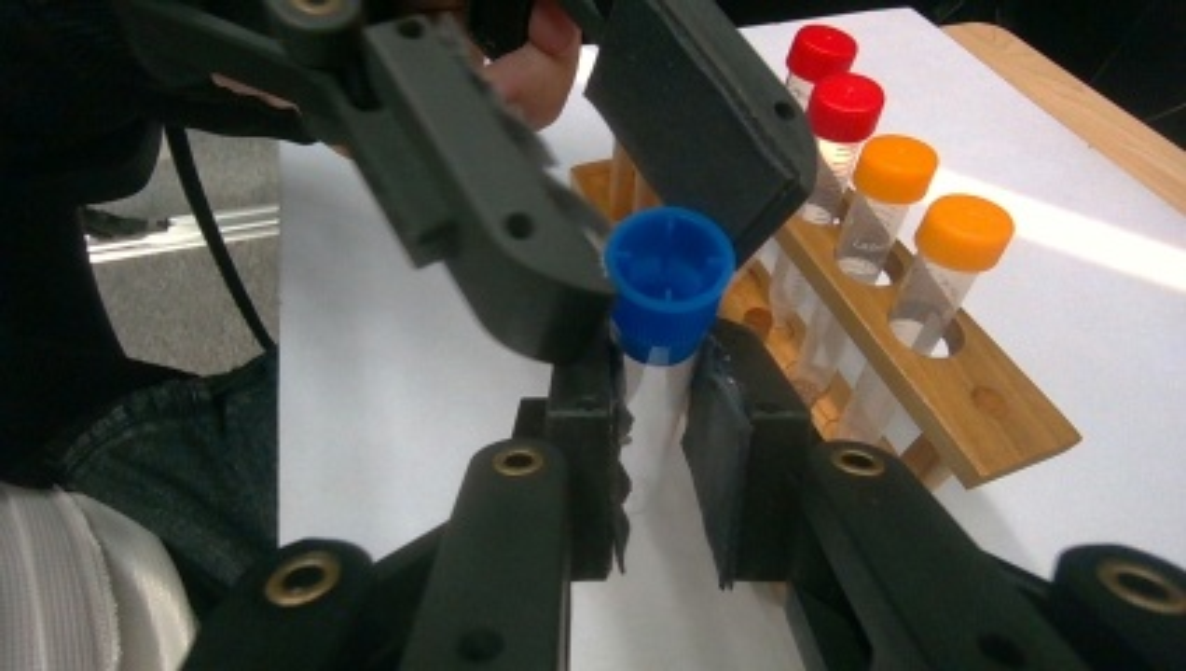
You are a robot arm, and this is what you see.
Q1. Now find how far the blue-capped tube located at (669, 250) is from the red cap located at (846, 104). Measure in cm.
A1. Roughly 13.5 centimetres.

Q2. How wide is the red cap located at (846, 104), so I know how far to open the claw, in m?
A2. I'd put it at 0.020 metres.

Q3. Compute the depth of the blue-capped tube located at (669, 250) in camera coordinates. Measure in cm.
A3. 7.0 centimetres or so.

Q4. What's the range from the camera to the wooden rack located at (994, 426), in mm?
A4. Estimated at 164 millimetres.

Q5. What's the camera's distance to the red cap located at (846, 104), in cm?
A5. Estimated at 17.4 centimetres.

